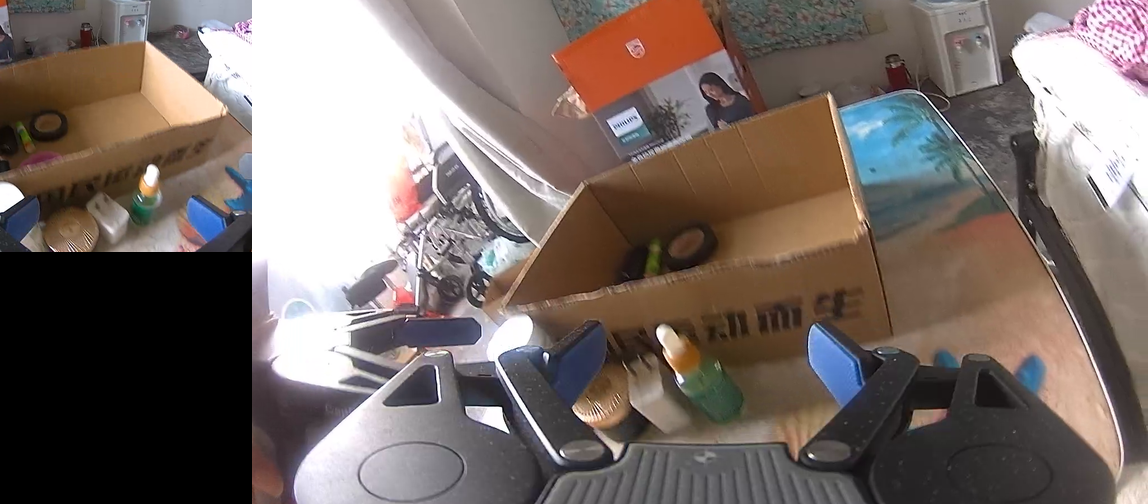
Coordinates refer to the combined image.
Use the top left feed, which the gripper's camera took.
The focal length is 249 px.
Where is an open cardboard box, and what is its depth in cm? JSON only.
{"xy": [145, 146], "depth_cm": 26.2}
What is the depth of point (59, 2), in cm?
149.9
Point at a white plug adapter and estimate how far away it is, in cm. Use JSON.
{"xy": [108, 217], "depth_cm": 25.7}
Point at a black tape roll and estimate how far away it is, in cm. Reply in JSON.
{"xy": [49, 125], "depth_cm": 40.9}
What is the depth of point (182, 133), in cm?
27.5
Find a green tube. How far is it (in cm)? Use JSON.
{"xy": [25, 137], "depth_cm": 38.1}
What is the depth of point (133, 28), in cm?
161.0
